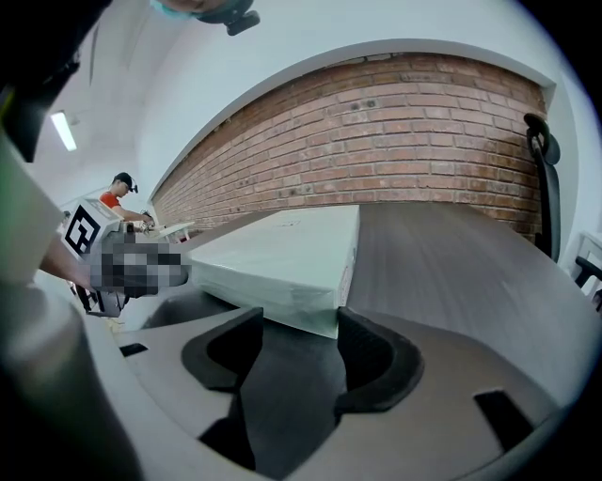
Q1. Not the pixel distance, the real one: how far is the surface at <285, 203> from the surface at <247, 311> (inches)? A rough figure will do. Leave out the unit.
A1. 31

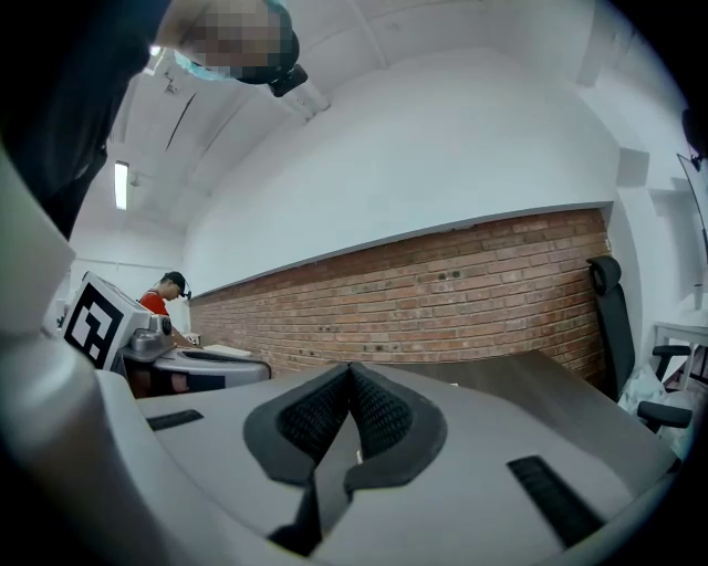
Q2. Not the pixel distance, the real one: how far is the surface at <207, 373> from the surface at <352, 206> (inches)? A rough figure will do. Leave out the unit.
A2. 38

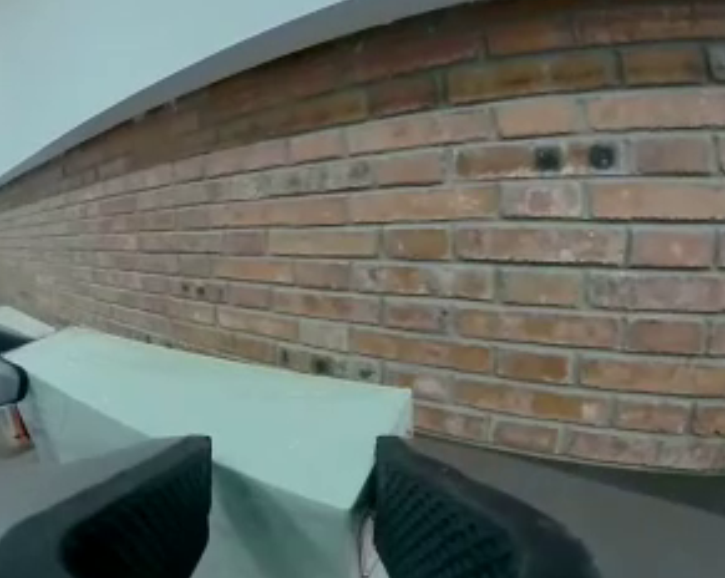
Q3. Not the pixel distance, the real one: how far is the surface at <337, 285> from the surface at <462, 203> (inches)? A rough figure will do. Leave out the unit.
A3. 10

